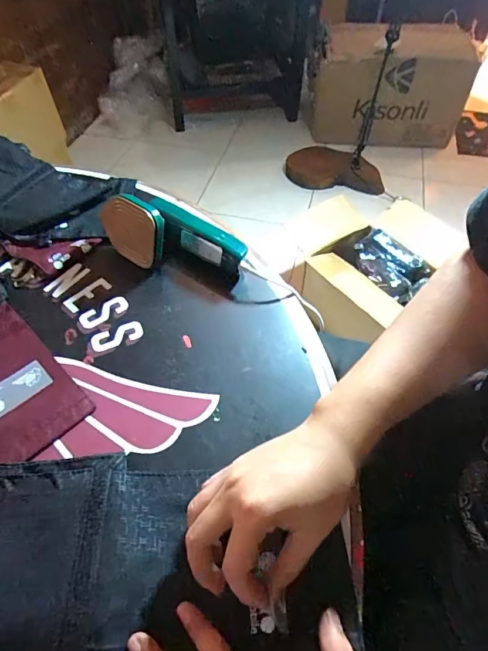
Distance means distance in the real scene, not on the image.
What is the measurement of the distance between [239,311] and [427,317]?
8.63 inches

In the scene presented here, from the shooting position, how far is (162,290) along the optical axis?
0.512 m

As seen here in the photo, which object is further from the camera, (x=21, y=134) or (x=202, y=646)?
(x=21, y=134)

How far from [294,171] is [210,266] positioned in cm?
119.2

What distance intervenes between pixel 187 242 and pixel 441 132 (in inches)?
61.99

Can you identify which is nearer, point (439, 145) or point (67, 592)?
point (67, 592)

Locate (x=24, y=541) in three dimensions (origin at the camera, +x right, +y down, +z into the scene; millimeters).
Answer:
(-172, 169, 328)

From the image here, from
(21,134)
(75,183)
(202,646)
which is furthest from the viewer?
(21,134)

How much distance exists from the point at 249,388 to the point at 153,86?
6.693 feet

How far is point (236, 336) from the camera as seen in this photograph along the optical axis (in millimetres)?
474

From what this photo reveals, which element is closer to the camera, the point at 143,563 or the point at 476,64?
the point at 143,563

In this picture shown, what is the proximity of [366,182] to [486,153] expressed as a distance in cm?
57.4

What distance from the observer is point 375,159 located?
1.603 meters

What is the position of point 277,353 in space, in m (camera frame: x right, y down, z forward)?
(0.037, 0.031, 0.460)

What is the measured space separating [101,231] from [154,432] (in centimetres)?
29.9

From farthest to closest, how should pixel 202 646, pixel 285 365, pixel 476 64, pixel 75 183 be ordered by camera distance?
pixel 476 64
pixel 75 183
pixel 285 365
pixel 202 646

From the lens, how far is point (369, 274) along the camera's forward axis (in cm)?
103.7

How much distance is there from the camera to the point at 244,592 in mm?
286

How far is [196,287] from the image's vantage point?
20.33 inches

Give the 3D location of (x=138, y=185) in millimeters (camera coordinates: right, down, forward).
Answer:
(-162, -216, 643)

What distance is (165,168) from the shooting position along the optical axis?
5.971 feet

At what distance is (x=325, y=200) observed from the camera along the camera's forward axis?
1503mm

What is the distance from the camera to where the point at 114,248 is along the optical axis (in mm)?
552
